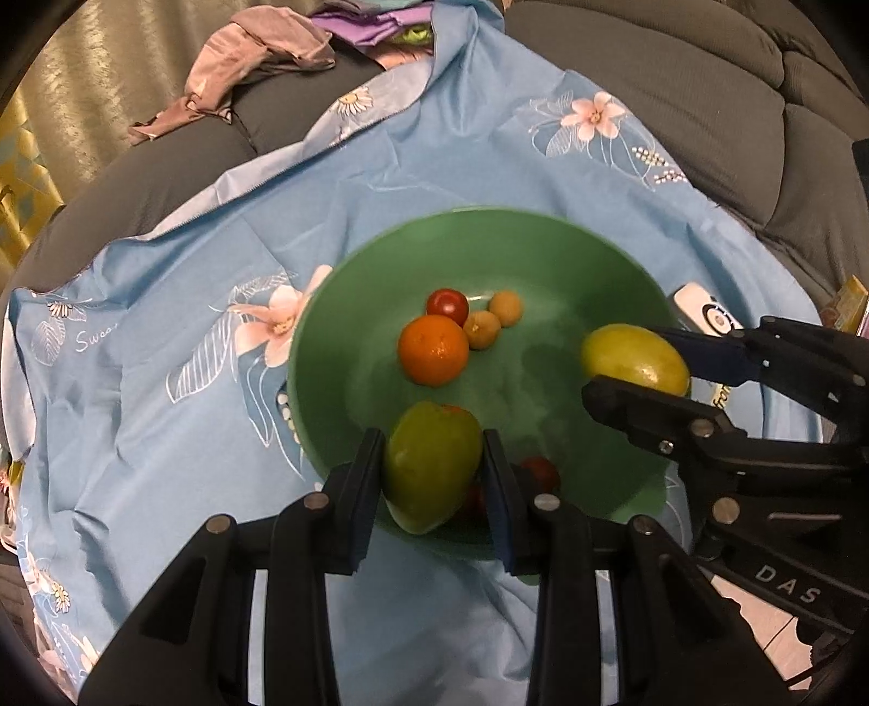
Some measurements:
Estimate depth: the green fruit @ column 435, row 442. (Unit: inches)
Somewhere near 3.8 inches.
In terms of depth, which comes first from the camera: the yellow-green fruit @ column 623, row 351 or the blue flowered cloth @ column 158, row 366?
The yellow-green fruit is closer to the camera.
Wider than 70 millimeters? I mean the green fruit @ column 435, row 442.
nope
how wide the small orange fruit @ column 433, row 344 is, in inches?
Around 1.7 inches, I'd say.
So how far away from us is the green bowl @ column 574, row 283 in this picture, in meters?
Close to 0.213 meters.
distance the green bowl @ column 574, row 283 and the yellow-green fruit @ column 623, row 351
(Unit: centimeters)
It comes to 12.3 centimeters.
